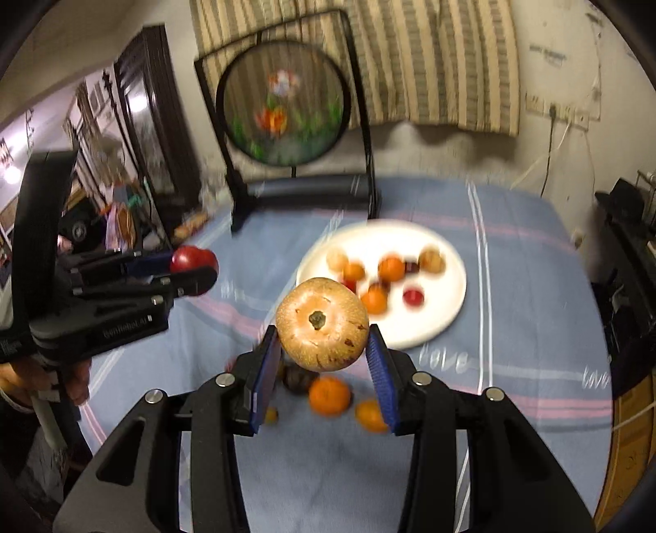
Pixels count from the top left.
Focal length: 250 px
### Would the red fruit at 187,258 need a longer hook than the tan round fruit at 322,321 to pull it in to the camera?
yes

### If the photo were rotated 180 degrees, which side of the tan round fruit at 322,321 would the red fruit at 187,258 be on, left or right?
right

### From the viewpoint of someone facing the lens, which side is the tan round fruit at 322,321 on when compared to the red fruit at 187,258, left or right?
left

